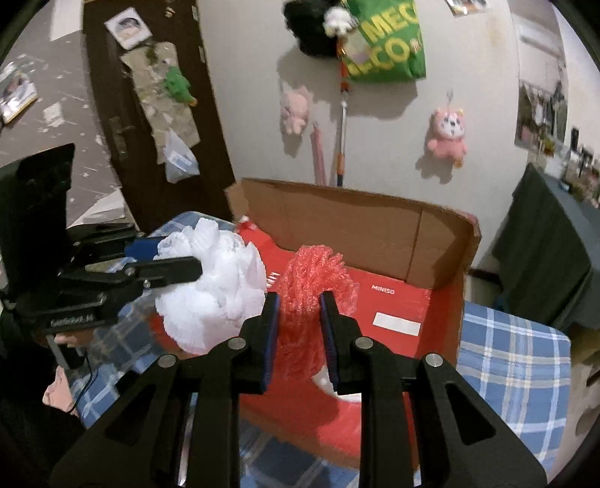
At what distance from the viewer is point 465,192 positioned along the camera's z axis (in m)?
0.886

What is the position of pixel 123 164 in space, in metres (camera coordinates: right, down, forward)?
(-0.945, -0.408, 0.945)

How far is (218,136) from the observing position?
1.461 metres

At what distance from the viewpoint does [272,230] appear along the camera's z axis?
0.407 m

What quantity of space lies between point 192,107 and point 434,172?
1.454 meters

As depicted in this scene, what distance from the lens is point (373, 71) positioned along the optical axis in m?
0.664

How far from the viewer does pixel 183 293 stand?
0.467 feet

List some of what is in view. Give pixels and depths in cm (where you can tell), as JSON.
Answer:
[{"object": "box", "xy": [359, 225], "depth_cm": 30.6}, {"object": "red mesh pouf", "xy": [311, 273]}, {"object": "white pouf", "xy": [213, 285], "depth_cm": 14.5}]

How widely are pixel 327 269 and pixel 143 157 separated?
4.460ft

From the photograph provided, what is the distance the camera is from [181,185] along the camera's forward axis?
132.3cm

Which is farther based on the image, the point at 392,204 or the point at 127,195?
the point at 127,195

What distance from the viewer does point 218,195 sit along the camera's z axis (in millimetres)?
1629

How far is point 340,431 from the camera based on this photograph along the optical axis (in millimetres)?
182

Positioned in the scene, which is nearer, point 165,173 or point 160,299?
point 160,299

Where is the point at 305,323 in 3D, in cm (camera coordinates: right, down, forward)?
(0.4, 4.3, 11.3)

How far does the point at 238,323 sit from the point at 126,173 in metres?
1.283

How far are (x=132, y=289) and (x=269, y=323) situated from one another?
91mm

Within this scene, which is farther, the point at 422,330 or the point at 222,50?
the point at 222,50
